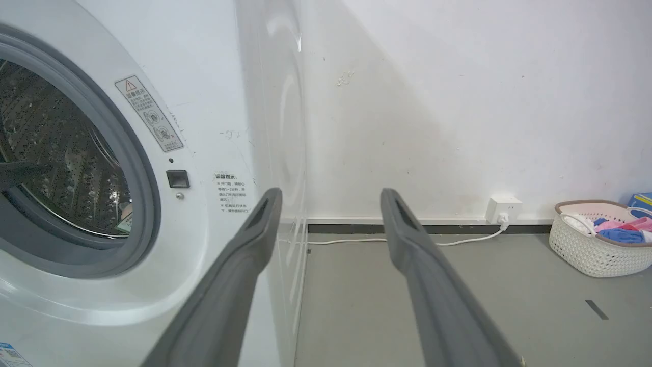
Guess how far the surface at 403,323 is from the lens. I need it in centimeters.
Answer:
About 61.5 centimeters from the camera.
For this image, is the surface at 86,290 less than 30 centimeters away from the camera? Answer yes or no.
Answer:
no
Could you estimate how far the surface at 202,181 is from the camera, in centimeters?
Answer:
Estimated at 25.9 centimeters.
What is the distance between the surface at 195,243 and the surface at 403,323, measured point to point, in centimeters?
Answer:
54.5 centimeters or so.
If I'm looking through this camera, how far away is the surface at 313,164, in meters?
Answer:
About 0.822 meters.
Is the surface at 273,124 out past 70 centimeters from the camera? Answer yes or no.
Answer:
no
